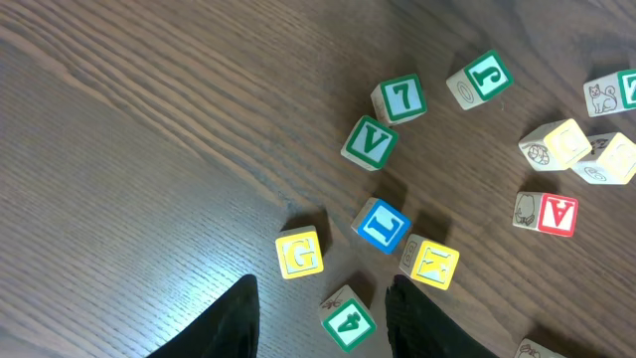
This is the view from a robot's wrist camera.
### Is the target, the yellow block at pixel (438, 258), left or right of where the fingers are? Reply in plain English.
It's right for the yellow block at pixel (438, 258).

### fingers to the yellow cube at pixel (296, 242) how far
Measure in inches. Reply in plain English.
5.4 inches in a straight line.

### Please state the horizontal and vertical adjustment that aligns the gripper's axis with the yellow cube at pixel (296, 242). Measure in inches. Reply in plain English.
Aligning the claw with the yellow cube at pixel (296, 242) in gripper coordinates takes 0.6 inches to the left and 2.7 inches down.

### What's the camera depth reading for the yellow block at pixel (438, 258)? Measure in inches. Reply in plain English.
I'd estimate 9.3 inches.

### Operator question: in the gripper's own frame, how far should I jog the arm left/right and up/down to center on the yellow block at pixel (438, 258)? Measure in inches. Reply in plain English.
It's 3.4 inches to the right and 3.3 inches down.

